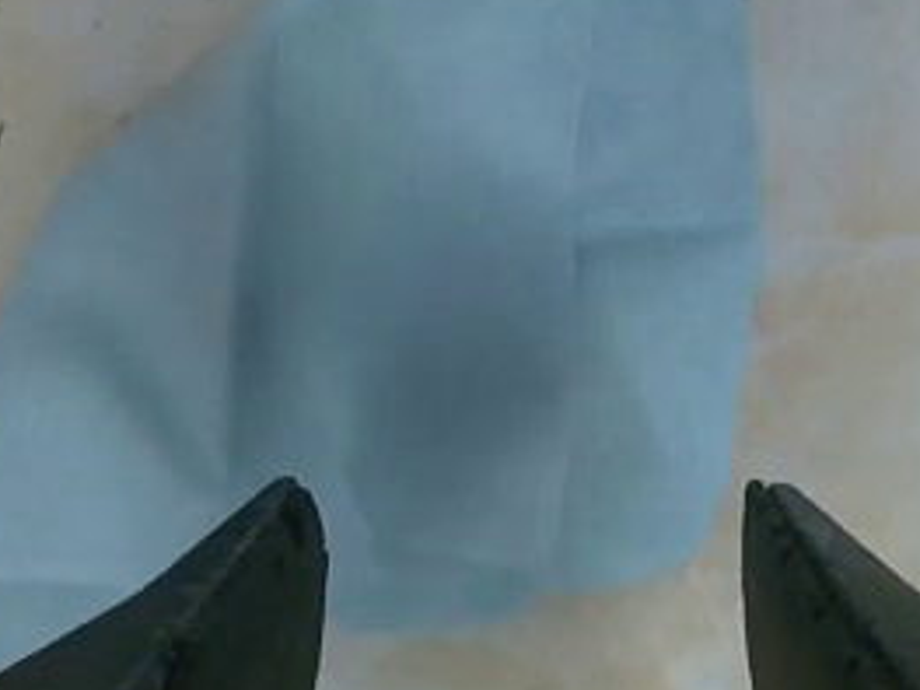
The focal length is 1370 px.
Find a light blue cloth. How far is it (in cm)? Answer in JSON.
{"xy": [418, 257], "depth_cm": 16.5}
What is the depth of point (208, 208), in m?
0.16
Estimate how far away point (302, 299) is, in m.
0.16
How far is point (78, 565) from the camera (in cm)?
17.4
